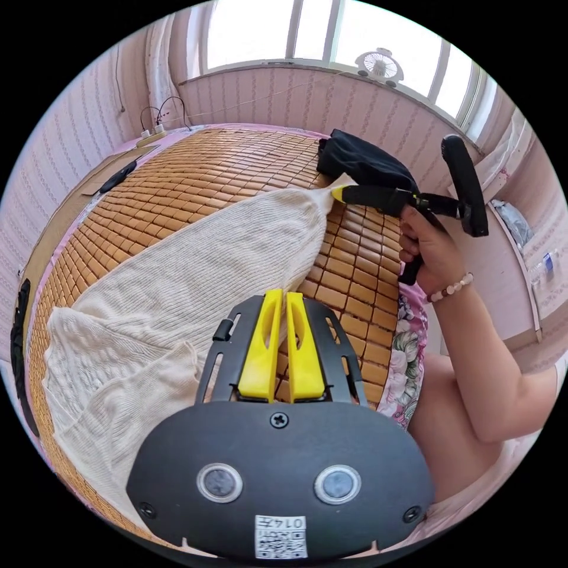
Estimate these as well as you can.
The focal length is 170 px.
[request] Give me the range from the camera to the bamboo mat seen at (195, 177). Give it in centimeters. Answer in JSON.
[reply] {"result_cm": 31.1}
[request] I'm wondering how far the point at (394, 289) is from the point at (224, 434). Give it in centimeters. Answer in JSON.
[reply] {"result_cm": 28.3}
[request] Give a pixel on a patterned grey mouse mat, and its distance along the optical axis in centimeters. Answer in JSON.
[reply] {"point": null, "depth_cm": null}
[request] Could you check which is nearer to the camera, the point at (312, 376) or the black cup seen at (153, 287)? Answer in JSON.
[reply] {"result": null}
